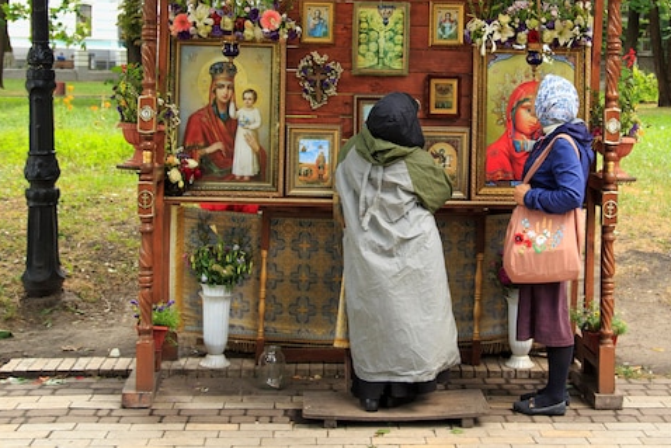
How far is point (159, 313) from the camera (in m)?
6.711
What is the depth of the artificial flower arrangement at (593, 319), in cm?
678.9
